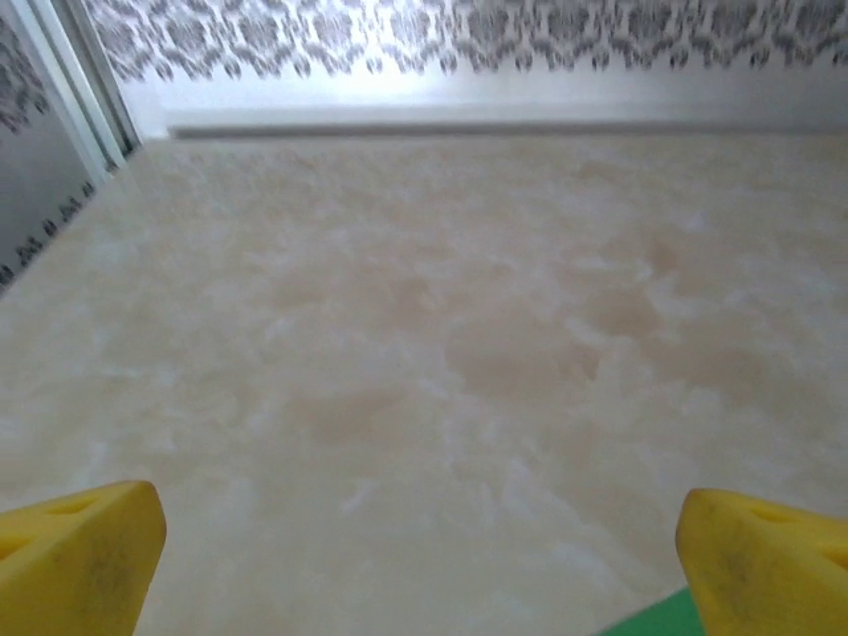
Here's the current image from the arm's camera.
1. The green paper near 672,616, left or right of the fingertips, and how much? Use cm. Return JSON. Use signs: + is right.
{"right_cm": 8.3}
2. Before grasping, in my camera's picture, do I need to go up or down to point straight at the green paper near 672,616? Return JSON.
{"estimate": "down"}
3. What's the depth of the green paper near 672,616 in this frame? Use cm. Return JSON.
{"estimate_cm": 16.9}
